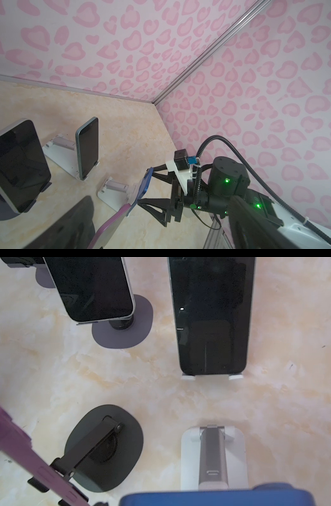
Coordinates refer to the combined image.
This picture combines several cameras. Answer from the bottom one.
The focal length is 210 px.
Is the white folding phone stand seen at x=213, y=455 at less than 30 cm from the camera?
Yes
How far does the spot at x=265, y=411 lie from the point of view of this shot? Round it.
Approximately 22 cm
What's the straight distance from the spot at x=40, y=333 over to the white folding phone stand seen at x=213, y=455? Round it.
Approximately 29 cm
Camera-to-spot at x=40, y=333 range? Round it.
Approximately 33 cm
